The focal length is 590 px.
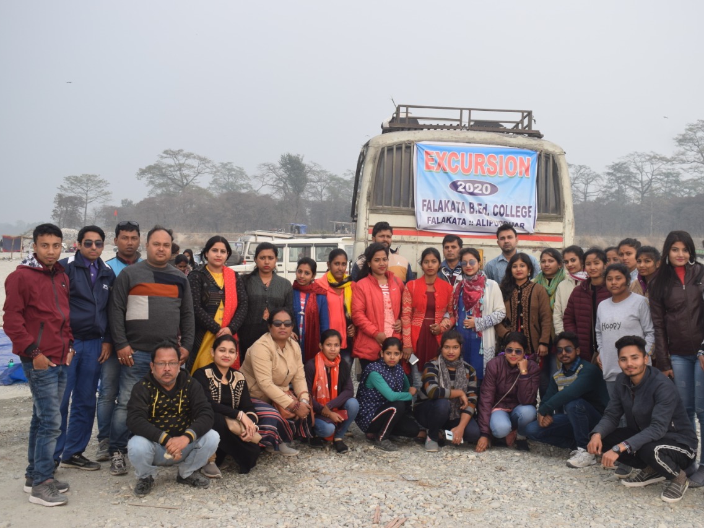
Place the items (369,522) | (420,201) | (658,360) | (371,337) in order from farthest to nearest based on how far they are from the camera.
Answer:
(420,201) > (371,337) > (658,360) > (369,522)

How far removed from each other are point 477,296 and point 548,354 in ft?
2.72

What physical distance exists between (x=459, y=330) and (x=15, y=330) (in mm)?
3630

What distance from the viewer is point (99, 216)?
212 ft

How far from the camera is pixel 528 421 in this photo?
504cm

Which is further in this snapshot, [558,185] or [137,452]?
[558,185]

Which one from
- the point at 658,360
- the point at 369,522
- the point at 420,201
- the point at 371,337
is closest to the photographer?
the point at 369,522

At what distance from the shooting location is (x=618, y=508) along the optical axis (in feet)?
12.7

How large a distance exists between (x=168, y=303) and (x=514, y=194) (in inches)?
189

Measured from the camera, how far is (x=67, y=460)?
14.7 ft

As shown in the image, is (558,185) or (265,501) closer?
(265,501)

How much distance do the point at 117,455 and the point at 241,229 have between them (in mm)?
47605

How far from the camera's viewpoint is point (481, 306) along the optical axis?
540 centimetres

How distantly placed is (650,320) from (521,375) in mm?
1161

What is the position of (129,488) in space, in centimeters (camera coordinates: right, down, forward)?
(-154, 155, 412)

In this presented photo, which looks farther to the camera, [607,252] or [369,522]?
[607,252]

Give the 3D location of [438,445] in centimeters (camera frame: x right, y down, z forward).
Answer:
(77, 161, 522)

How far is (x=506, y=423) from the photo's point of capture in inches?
197

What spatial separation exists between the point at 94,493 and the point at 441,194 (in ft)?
17.0

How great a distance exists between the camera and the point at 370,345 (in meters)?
5.48

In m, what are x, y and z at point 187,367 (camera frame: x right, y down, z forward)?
(-1.43, 0.91, 5.17)

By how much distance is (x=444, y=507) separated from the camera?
3.85 metres

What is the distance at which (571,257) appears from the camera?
5363 mm
